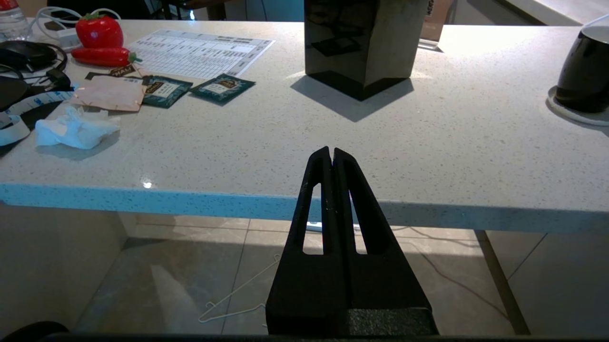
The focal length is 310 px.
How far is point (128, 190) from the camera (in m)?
0.325
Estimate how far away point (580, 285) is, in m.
0.795
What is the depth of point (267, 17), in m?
1.828
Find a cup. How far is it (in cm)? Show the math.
Location: (584, 71)
Edge pixels: (581, 29), (581, 111)
Size in the image = 111 - 29 = 82 px
Real size ≈ 11.2 cm
Distance from the camera = focal length · real size / size in the image = 310 · 11.2 / 82 = 42.3 cm
